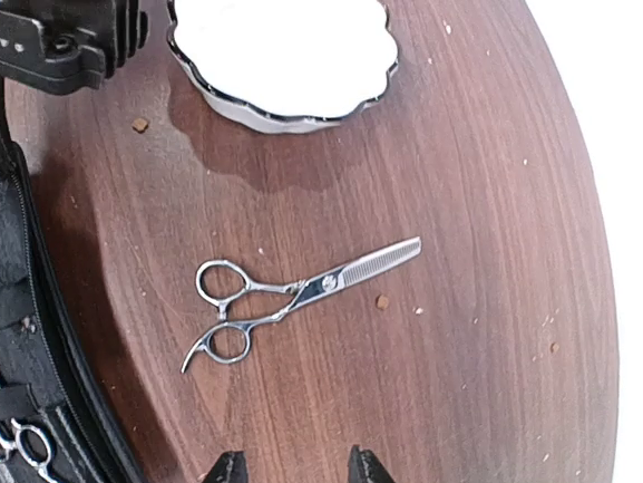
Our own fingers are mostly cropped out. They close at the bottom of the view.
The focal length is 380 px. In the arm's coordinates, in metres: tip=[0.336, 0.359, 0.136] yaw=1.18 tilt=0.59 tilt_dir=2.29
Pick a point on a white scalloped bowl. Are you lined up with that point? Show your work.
White scalloped bowl: at (280, 66)
Where the gripper would land: (237, 384)
Error right in the picture ≈ 0.015 m
Error up in the picture ≈ 0.169 m
Picture right, in the arm's axes = (cos(yaw), sin(yaw)) = (cos(1.18), sin(1.18)) = (0.381, 0.925)
Picture up, in the arm's axes = (-sin(yaw), cos(yaw)) = (-0.925, 0.381)
Move = error right × picture right + error up × picture up = 0.015 × (0.381, 0.925) + 0.169 × (-0.925, 0.381) = (-0.151, 0.078) m
New position = tip + move = (0.336, 0.359) + (-0.151, 0.078) = (0.185, 0.437) m
Length of the move = √((-0.151)² + 0.078²) = 0.170 m
Lined up (within 0.02 m)? 0.170 ≥ 0.02, so no
